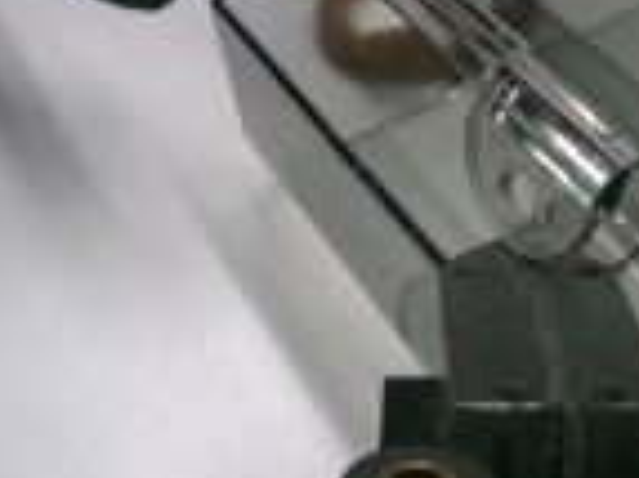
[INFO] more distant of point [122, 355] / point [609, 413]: Point [122, 355].
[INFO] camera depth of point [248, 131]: 7.8 inches.
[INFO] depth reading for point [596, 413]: 2.9 inches.
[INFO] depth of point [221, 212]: 7.9 inches.
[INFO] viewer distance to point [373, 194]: 5.1 inches.
